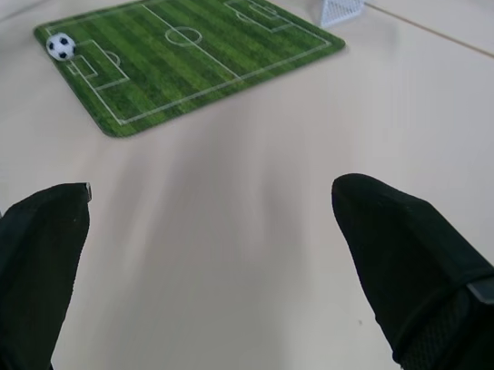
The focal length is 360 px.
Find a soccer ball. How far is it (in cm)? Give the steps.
Location: (61, 46)
Edges: (46, 46), (74, 46)
Apparent span = 74 - 46 = 28 px
Physical span ≈ 2.4 cm
Distance from the camera = focal length · physical span / apparent span = 360 · 2.4 / 28 = 30.9 cm
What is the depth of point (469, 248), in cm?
6.3
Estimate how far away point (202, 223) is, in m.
0.192
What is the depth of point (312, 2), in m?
0.401
